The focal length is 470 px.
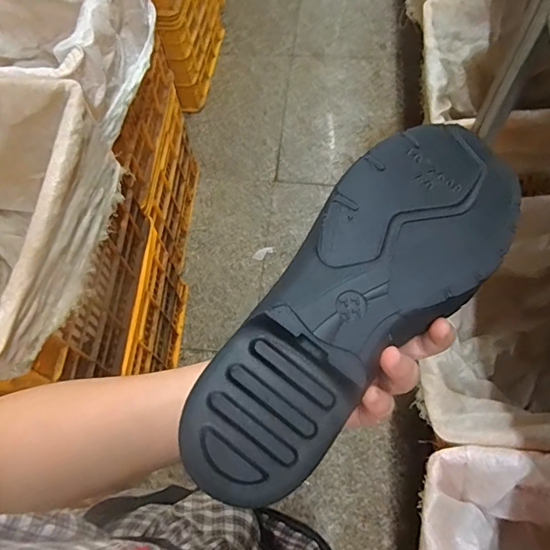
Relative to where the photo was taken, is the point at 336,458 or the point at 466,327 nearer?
the point at 466,327

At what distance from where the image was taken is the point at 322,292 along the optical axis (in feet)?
0.845

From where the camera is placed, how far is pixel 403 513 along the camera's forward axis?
1.197 meters

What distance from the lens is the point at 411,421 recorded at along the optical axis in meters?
1.268

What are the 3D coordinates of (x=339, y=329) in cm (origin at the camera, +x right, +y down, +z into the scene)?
(3.5, 2.9, 25.4)

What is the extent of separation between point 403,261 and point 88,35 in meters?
0.762

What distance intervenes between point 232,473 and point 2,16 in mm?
1348

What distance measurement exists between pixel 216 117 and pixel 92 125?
1.056 meters

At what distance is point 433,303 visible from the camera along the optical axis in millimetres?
263

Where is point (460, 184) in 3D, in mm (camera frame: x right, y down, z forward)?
(114, -56, 291)

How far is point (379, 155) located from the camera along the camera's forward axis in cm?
28.2

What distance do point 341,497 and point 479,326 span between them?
1.837 ft

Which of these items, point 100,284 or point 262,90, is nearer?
point 100,284

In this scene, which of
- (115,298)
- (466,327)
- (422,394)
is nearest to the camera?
(422,394)

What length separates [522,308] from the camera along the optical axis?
1154 mm

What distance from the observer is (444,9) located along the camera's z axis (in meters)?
1.265

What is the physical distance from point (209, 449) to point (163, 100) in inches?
48.54

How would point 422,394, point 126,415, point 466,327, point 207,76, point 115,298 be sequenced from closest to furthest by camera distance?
point 126,415
point 422,394
point 115,298
point 466,327
point 207,76

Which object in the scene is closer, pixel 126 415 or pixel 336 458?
pixel 126 415

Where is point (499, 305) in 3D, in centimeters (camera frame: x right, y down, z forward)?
(55.6, 7.5, 116.7)

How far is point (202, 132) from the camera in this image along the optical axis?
1.767 metres

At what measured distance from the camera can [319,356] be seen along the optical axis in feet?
0.828

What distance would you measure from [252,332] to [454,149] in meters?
0.172
